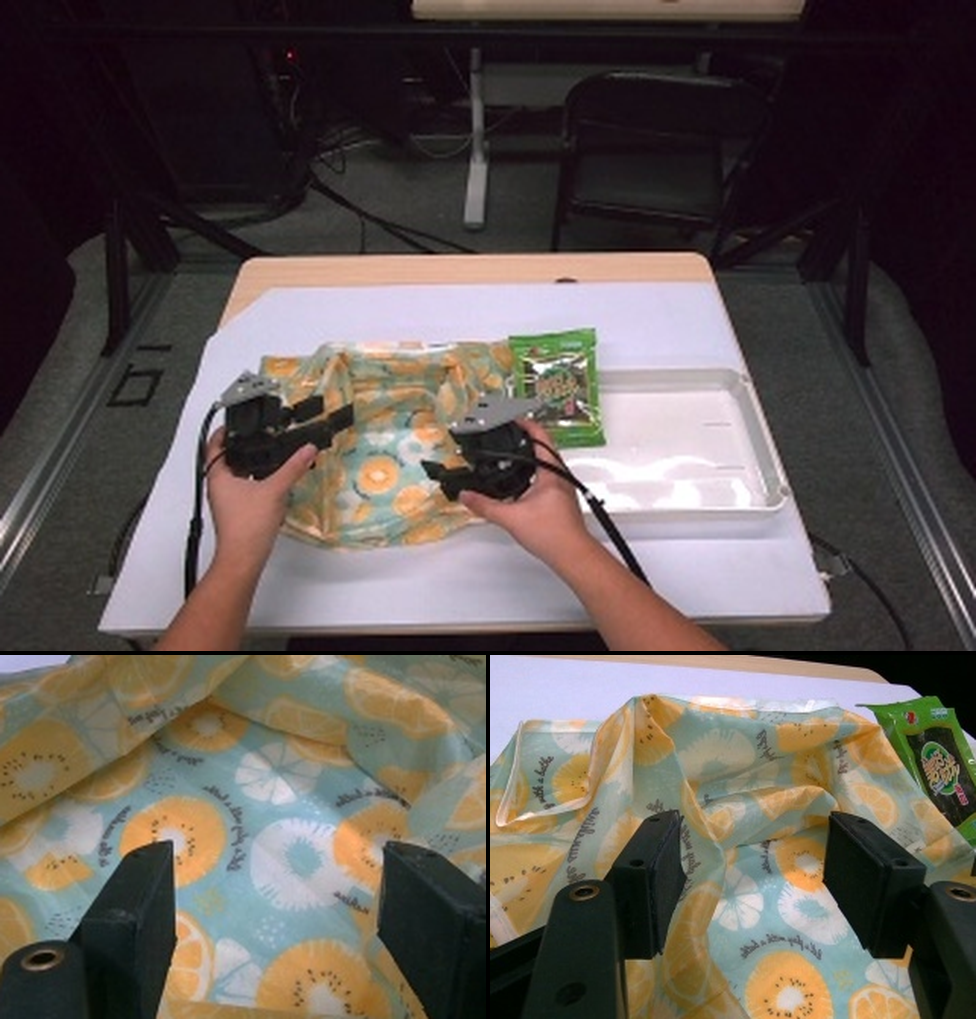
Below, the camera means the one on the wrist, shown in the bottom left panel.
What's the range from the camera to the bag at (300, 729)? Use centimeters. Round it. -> The bag at (300, 729) lies at roughly 23 cm from the camera.
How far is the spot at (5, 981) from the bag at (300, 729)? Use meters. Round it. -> The actual distance between the spot at (5, 981) and the bag at (300, 729) is close to 0.19 m.
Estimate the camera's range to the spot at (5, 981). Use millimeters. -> The distance from the camera to the spot at (5, 981) is 62 mm.
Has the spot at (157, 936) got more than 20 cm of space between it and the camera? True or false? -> false
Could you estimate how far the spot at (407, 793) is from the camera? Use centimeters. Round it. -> The spot at (407, 793) appears at a camera distance of 20 cm.
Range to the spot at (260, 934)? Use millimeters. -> The range from the camera to the spot at (260, 934) is 175 mm.
